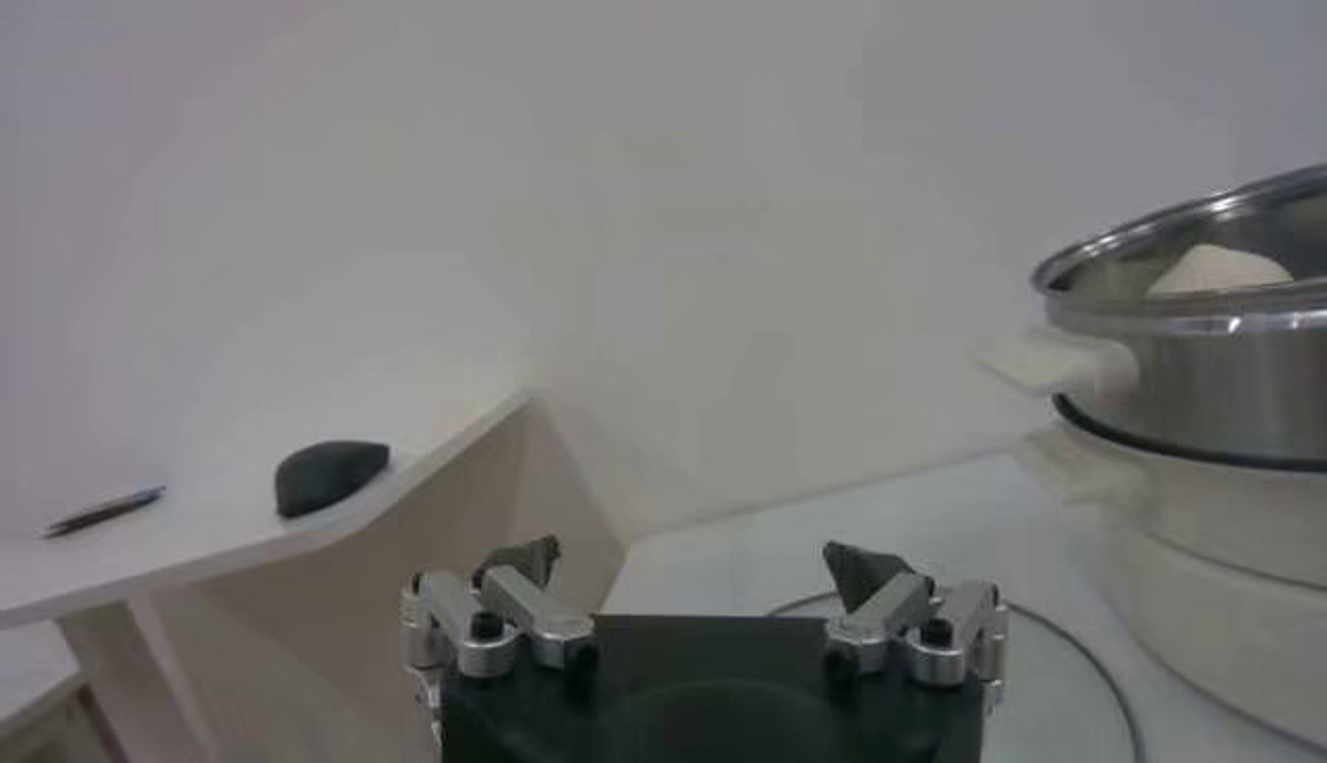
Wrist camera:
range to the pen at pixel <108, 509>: 87.2 centimetres
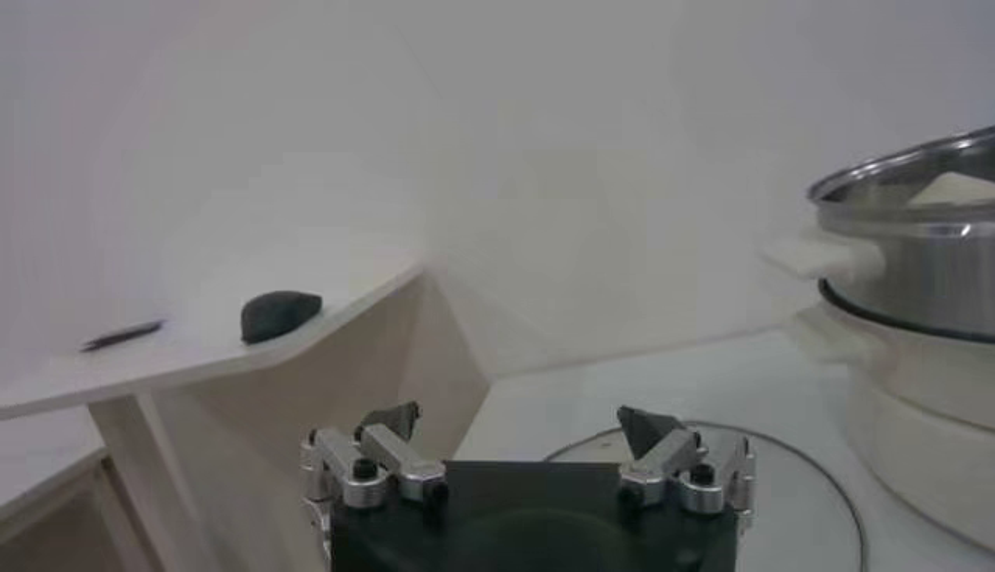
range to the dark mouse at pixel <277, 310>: 54.2 centimetres
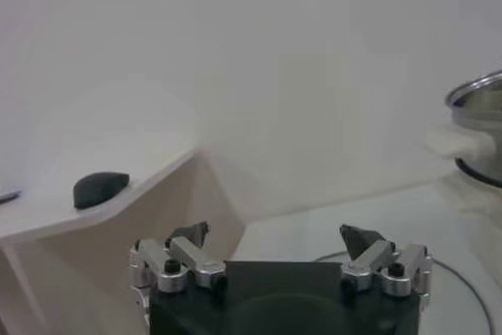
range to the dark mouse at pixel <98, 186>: 53.2 centimetres
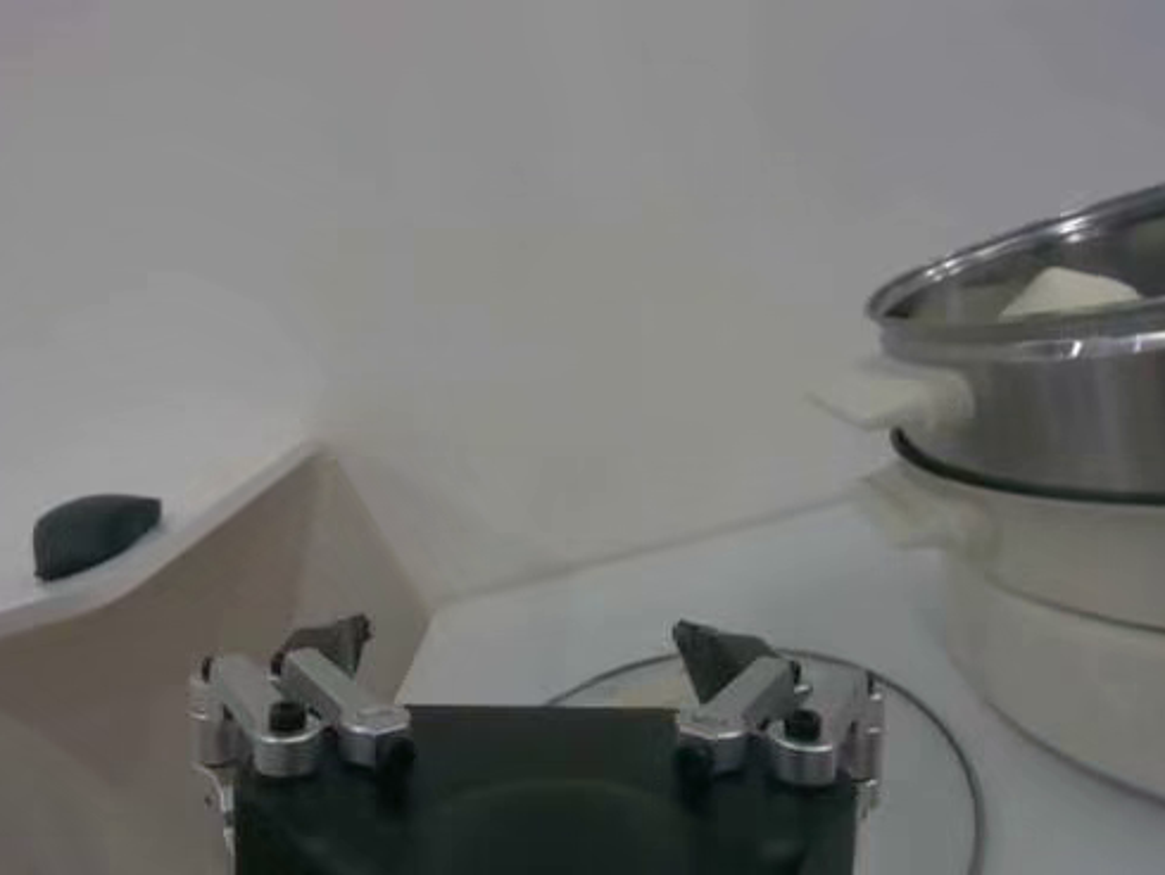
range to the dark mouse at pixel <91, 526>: 53.1 centimetres
